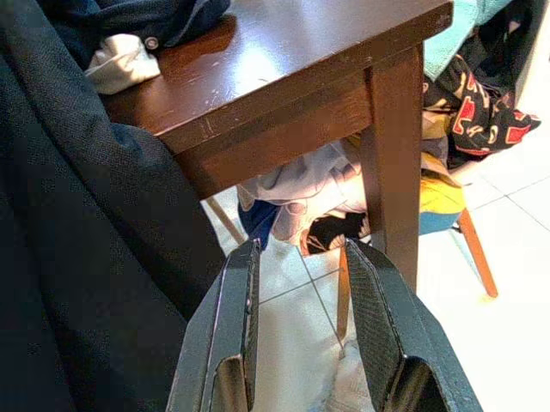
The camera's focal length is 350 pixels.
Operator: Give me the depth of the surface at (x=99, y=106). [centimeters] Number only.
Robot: 21.2
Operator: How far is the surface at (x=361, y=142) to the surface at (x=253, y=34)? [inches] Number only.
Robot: 5.4
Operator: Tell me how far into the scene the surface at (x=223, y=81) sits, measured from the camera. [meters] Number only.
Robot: 0.250
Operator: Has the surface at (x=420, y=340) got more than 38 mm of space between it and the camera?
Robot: yes
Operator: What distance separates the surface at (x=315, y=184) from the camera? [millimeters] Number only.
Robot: 468
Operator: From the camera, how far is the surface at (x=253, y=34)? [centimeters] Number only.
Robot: 29.0
